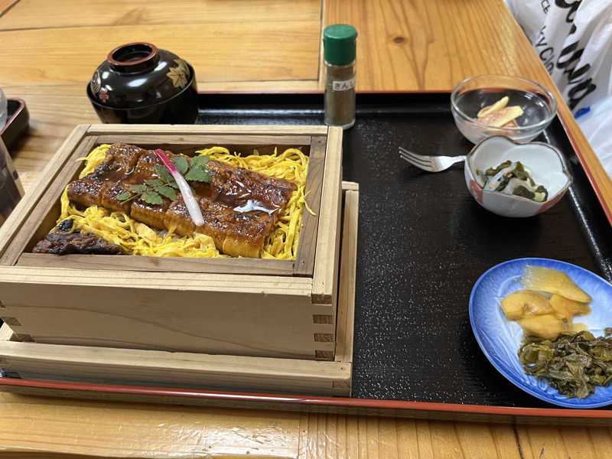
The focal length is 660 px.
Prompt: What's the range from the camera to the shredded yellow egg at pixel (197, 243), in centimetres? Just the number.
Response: 43.4

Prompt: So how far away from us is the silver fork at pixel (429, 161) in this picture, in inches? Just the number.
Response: 22.9

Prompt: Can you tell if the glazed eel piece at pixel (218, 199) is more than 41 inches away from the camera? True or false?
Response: False

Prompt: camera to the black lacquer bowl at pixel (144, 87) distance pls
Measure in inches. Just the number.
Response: 22.5

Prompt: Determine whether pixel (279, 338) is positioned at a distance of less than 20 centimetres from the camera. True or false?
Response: False

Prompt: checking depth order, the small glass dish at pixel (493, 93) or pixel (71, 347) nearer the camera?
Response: pixel (71, 347)

